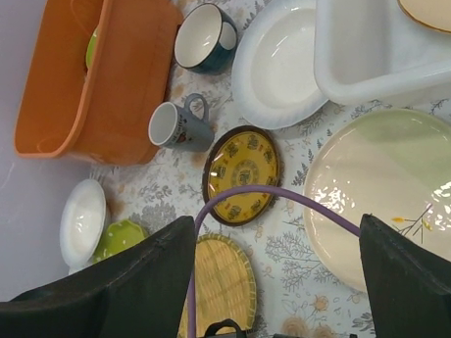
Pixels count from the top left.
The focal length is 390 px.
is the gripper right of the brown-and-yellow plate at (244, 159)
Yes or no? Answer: yes
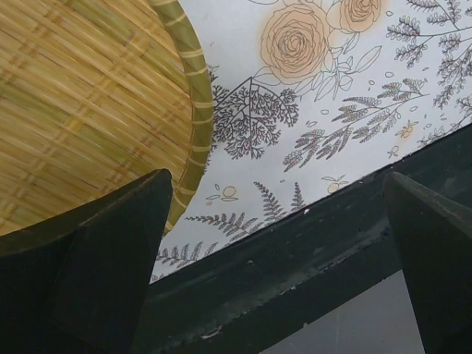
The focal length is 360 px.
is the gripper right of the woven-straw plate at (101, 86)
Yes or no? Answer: yes
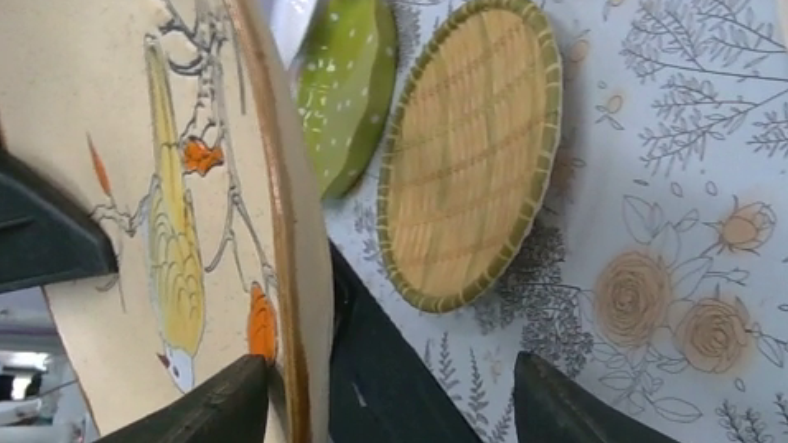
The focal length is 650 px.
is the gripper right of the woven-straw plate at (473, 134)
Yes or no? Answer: no
